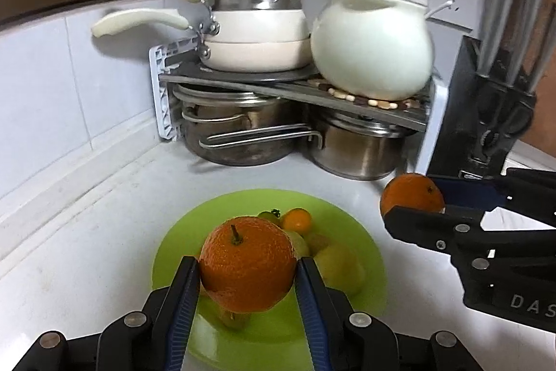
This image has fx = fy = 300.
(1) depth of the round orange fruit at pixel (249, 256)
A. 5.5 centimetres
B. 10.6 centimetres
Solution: B
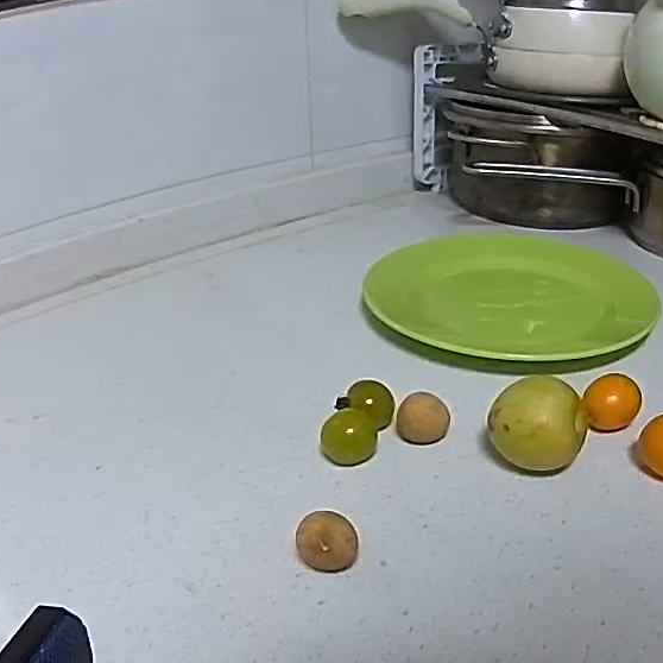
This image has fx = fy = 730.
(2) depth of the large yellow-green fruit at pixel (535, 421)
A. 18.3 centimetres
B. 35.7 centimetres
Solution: B
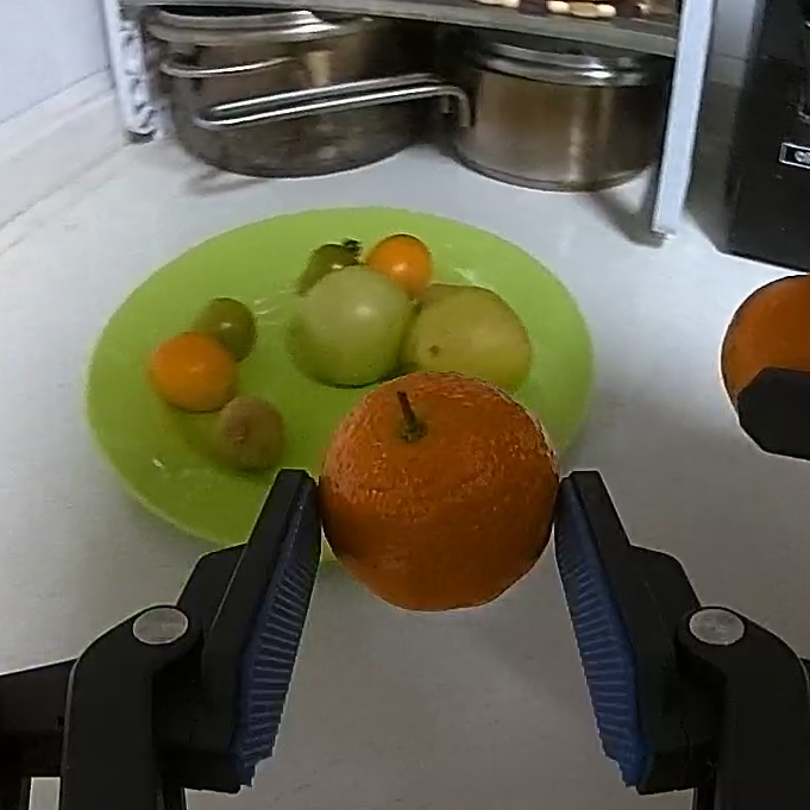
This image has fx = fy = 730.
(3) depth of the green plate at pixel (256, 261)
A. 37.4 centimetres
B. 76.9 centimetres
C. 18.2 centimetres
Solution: A
